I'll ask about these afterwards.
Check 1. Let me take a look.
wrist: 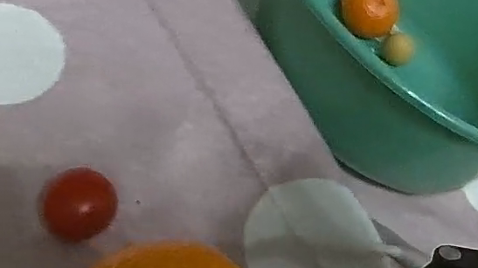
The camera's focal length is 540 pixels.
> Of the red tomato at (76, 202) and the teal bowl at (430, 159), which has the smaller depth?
the red tomato
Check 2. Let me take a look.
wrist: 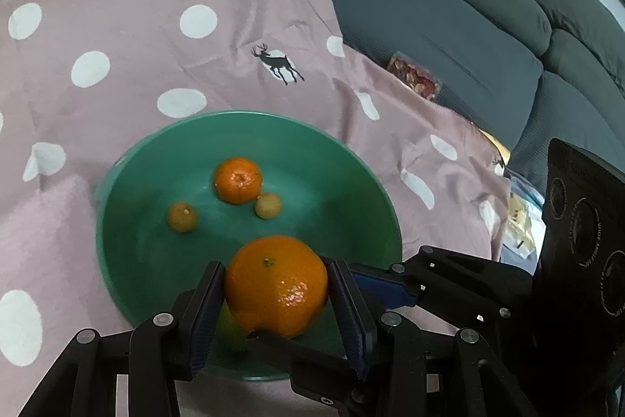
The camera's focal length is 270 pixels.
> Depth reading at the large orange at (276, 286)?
4 inches
